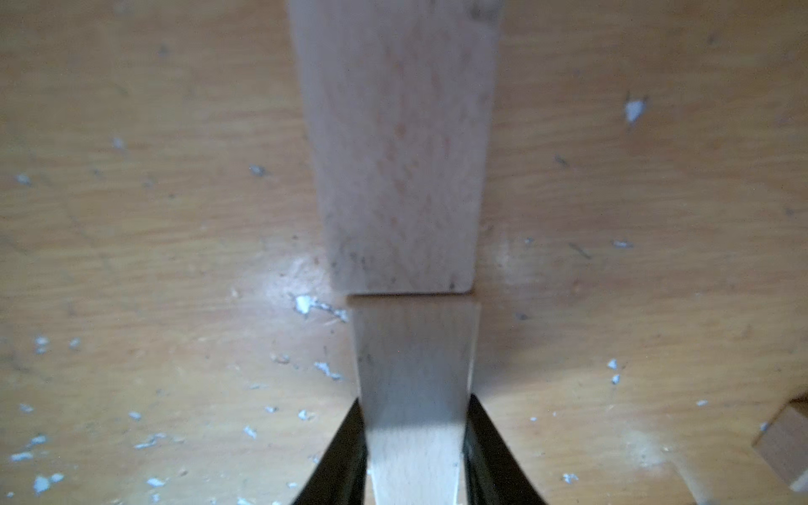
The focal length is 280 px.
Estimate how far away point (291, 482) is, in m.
0.12
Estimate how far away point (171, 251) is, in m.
0.07
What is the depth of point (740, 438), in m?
0.11
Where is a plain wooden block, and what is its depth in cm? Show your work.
Location: (424, 348)
Edge pixels: (360, 400), (468, 400)
Size in pixels = 468 - 360 = 108 px
Physical size: about 3.0 cm
Depth = focal length * physical size / size in pixels = 280 * 3.0 / 108 = 7.8 cm
